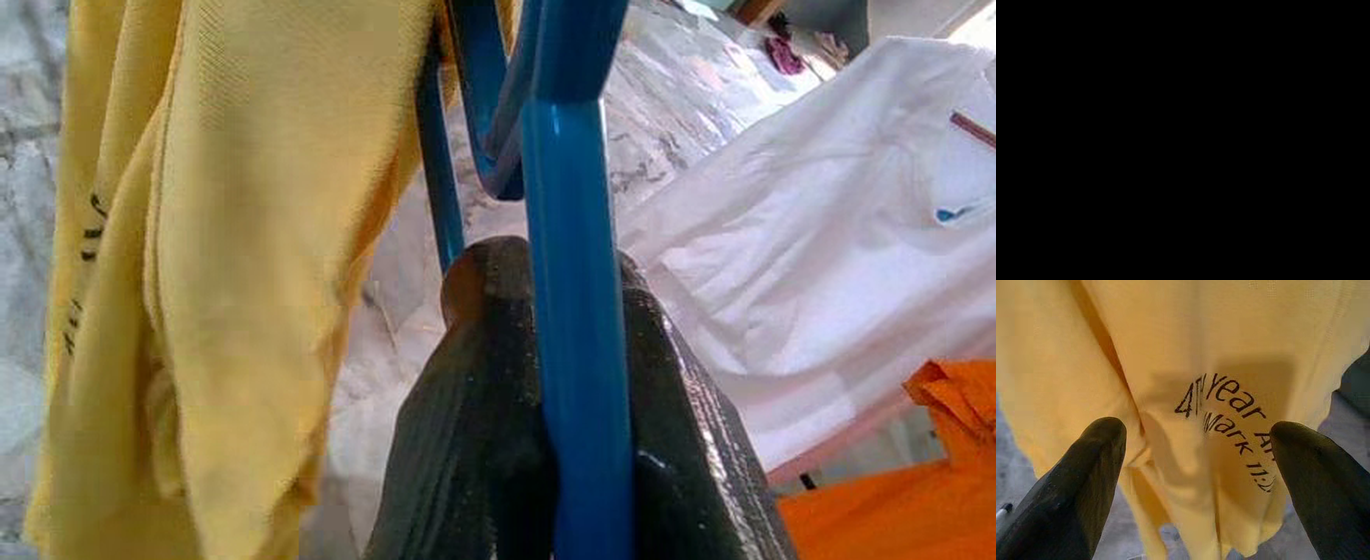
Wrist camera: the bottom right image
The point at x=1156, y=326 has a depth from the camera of 10.1 cm.
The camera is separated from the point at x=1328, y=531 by 6.7 cm.
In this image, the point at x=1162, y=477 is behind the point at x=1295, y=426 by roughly 8.3 cm.
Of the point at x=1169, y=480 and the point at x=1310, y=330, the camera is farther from the point at x=1169, y=480.
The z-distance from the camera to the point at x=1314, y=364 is 13.2 cm.
